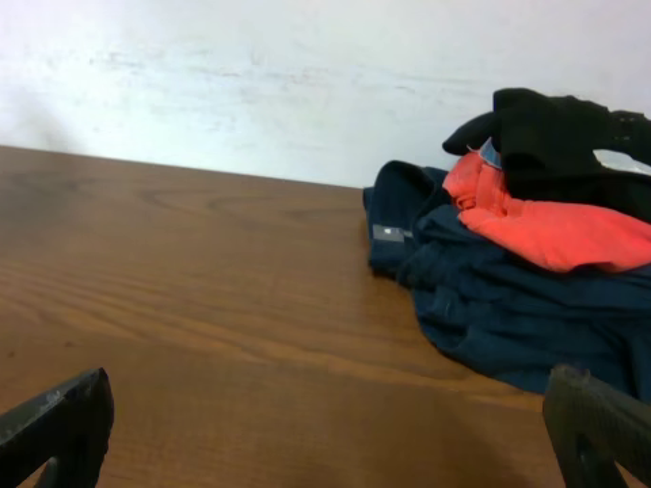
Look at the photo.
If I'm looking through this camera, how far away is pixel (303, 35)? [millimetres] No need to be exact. 542 mm
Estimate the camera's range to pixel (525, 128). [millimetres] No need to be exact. 388 mm
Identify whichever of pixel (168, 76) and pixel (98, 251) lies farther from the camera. pixel (168, 76)
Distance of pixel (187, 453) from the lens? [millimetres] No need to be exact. 263 mm
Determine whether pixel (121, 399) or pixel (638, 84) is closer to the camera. pixel (121, 399)
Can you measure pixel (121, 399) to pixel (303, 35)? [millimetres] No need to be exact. 453 mm
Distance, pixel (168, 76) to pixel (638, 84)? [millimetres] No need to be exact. 584 mm
